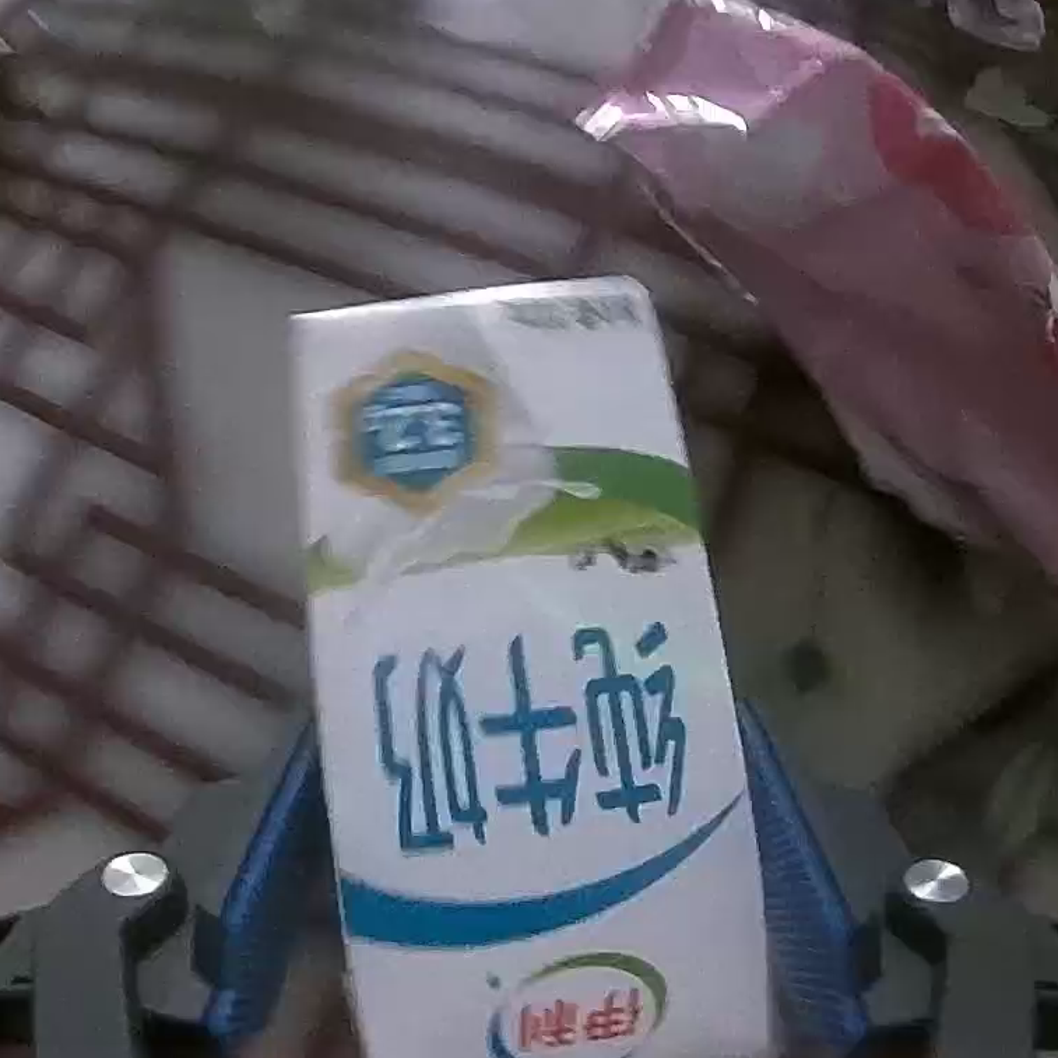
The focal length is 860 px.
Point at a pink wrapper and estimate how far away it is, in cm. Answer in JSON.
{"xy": [807, 168], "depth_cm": 12.3}
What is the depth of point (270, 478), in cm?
14.9
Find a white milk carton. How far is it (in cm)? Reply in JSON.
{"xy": [549, 893], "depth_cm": 9.2}
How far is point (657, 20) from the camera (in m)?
0.132
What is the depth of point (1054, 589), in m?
0.151
